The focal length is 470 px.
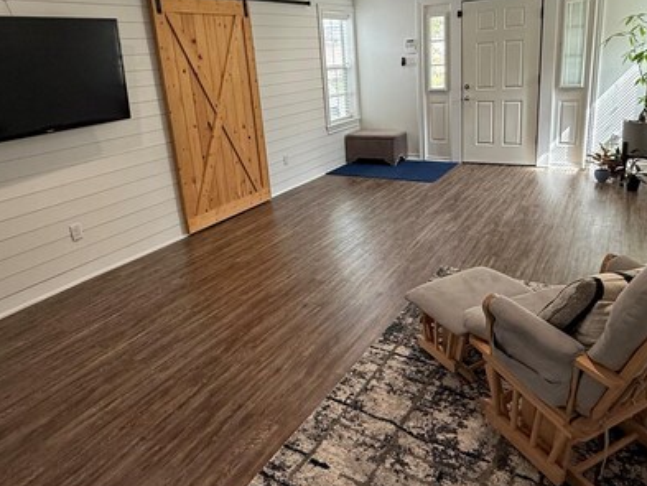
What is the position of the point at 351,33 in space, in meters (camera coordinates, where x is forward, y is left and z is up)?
(6.36, -0.41, 3.02)

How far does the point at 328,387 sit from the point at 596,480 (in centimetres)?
114

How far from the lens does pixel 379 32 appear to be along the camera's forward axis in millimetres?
6244

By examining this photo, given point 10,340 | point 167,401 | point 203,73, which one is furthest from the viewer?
point 203,73

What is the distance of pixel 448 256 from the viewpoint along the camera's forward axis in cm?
357

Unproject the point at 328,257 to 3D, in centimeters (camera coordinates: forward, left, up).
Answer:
(376, -5, -10)

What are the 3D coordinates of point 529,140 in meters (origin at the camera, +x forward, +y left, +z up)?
(5.79, -2.65, 1.33)

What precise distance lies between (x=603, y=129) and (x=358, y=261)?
3758mm

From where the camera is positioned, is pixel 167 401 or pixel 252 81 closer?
pixel 167 401

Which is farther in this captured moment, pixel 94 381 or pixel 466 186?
pixel 466 186

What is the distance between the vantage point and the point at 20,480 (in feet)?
6.73

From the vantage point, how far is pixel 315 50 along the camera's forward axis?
569cm

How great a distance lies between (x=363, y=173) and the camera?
20.0 feet

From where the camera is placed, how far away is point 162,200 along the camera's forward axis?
13.8 feet

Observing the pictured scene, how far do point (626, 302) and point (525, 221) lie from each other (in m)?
3.00

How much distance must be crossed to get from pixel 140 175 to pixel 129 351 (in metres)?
1.74

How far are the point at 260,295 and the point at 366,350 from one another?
3.17 ft

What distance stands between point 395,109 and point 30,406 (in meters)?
5.57

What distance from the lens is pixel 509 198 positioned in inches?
188

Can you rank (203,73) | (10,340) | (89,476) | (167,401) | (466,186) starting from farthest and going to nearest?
1. (466,186)
2. (203,73)
3. (10,340)
4. (167,401)
5. (89,476)

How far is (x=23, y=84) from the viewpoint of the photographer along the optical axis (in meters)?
2.96

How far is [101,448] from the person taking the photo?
2155 mm

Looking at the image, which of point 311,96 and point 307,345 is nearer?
point 307,345
